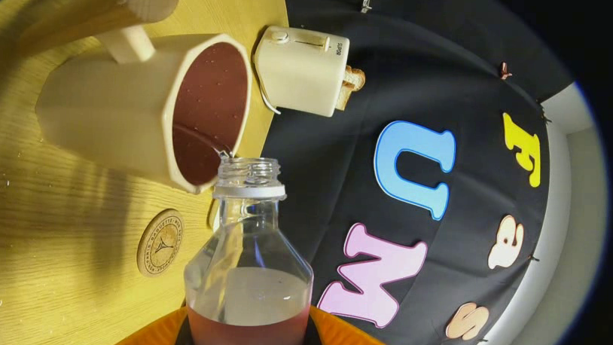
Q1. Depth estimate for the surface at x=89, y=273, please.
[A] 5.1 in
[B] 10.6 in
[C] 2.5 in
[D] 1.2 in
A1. [A]

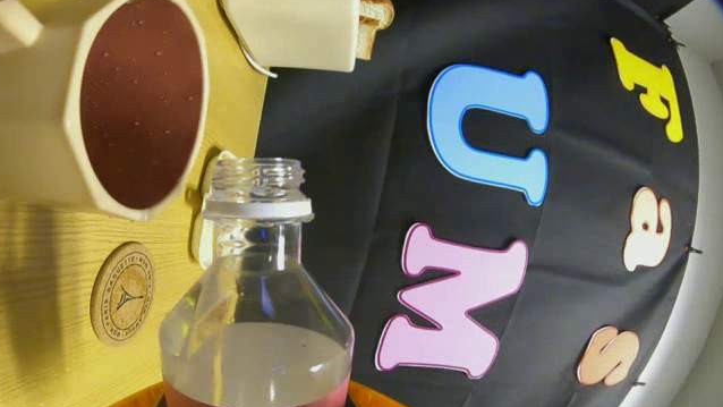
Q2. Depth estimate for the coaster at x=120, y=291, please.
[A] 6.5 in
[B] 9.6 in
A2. [B]

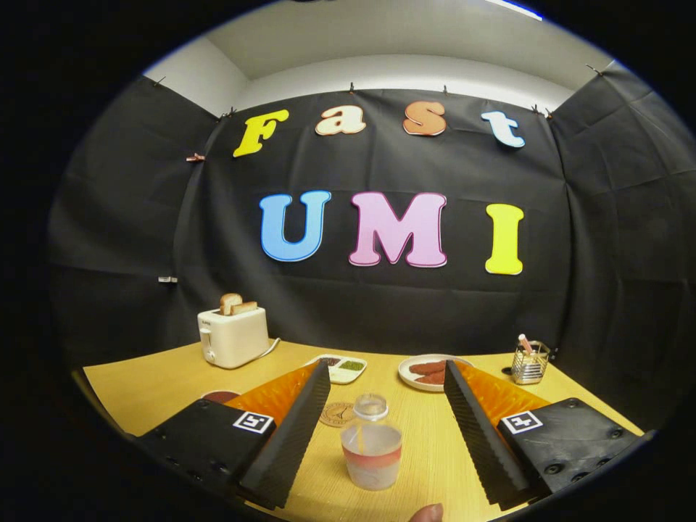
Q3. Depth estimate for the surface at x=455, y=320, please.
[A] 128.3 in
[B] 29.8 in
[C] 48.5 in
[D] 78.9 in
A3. [B]

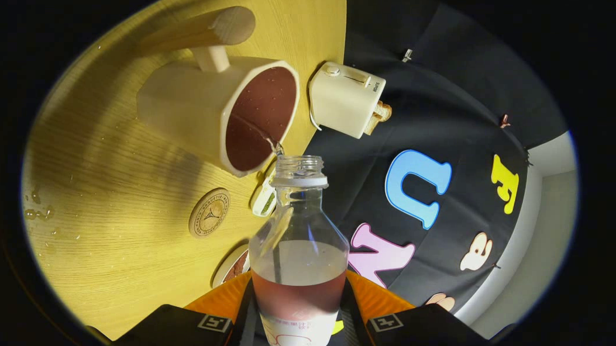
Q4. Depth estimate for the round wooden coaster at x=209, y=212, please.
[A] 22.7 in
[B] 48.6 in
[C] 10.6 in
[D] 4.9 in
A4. [C]

